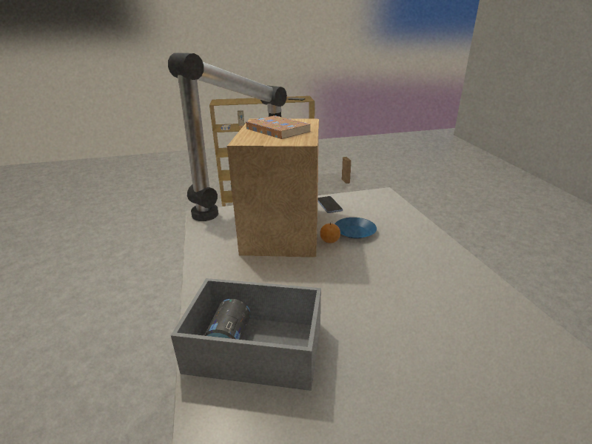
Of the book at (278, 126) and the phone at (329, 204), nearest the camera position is the book.
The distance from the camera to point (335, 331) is 923 millimetres.
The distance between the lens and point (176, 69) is 1223 millimetres.
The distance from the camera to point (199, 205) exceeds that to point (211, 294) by 513 millimetres.
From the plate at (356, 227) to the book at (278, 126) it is 500 millimetres.
